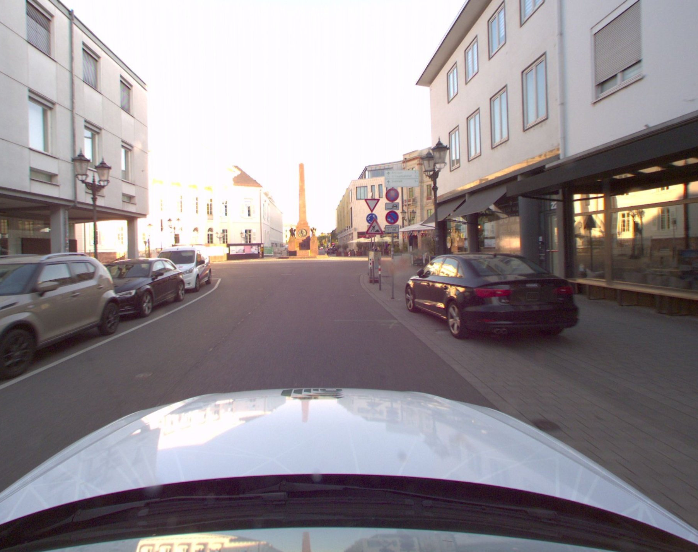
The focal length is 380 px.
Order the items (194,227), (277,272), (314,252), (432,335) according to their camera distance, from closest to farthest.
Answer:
1. (432,335)
2. (277,272)
3. (314,252)
4. (194,227)

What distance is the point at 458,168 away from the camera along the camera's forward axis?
18806 millimetres

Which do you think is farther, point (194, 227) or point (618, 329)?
point (194, 227)

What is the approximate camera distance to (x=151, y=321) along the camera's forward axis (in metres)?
8.15

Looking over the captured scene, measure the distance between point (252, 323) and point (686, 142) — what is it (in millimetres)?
7774

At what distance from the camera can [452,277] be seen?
271 inches

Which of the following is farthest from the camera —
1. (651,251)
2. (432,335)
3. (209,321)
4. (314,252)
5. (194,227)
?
(194,227)

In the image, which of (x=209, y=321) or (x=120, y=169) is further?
(x=120, y=169)

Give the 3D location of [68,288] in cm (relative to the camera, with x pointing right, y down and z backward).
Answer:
(-455, 21, -561)

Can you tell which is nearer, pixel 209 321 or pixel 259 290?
pixel 209 321

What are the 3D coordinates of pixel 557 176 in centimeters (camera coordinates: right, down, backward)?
(468, -227, -900)

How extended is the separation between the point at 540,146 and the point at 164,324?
39.4ft

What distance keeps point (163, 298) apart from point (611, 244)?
12.5 metres

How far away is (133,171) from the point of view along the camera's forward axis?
19.5 meters

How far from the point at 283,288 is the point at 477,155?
1008cm

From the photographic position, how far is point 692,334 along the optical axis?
256 inches

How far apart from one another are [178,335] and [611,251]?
37.8 feet

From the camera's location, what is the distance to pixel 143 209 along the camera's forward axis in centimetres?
2060

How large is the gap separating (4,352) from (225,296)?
26.2 feet

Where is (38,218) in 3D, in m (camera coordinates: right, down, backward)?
(-16.44, -2.92, -17.88)

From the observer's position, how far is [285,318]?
8.21m

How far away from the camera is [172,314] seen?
352 inches

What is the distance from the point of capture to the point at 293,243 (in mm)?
44457
